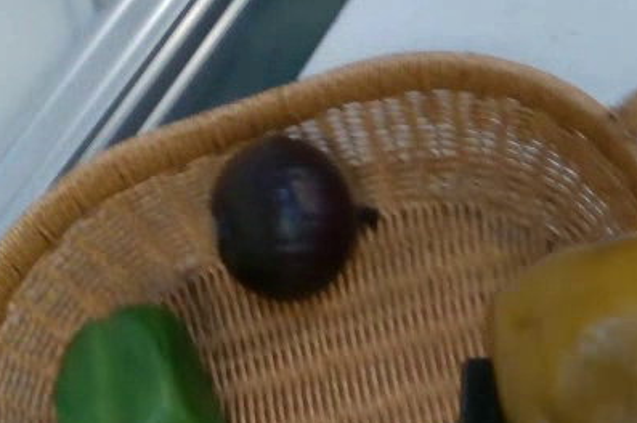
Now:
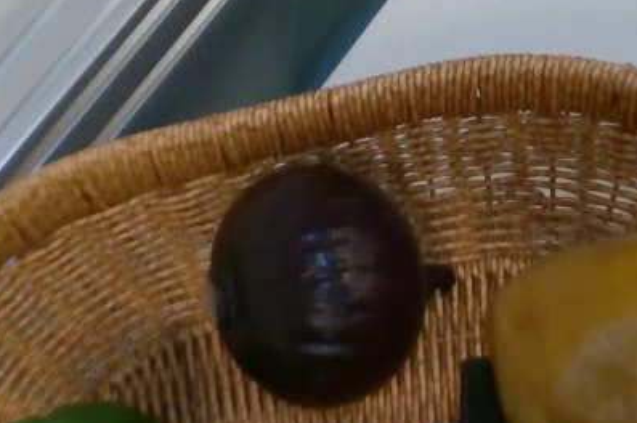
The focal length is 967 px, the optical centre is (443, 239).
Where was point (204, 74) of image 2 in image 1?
[189, 116]
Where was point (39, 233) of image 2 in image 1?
[90, 204]
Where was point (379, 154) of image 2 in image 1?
[318, 132]
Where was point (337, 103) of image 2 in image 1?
[287, 96]
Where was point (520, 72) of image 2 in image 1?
[406, 67]
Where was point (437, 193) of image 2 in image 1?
[361, 158]
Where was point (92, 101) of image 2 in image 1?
[108, 137]
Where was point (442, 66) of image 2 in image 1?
[353, 66]
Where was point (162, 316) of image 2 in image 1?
[177, 265]
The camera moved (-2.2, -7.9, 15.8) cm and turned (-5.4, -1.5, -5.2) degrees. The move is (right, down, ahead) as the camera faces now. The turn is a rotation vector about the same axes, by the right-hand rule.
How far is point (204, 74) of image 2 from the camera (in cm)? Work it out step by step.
In image 1: (189, 116)
Lens distortion: small
Without the rotation = (189, 116) rotated by (5.4, 1.5, 5.2) degrees = (228, 1)
Shift in y = 1 - 74 = -73 px
Pixels from centre = 1 - 239 = -238 px
Depth = (focal length · move down - pixels from centre · move ahead) / shift = (967 · (-7.9) - (-238) · 15.8) / (-73) = (-7639.3 - (-3760.4)) / (-73) = -3878.9 / (-73) = 53.1 cm
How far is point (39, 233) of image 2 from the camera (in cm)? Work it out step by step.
In image 1: (90, 204)
Lens distortion: small
Without the rotation = (90, 204) rotated by (5.4, 1.5, 5.2) degrees = (124, 82)
Shift in y = 82 - 233 = -151 px
Pixels from centre = 82 - 239 = -157 px
Depth = (focal length · move down - pixels from centre · move ahead) / shift = (967 · (-7.9) - (-157) · 15.8) / (-151) = (-7639.3 - (-2480.6)) / (-151) = -5158.7 / (-151) = 34.2 cm
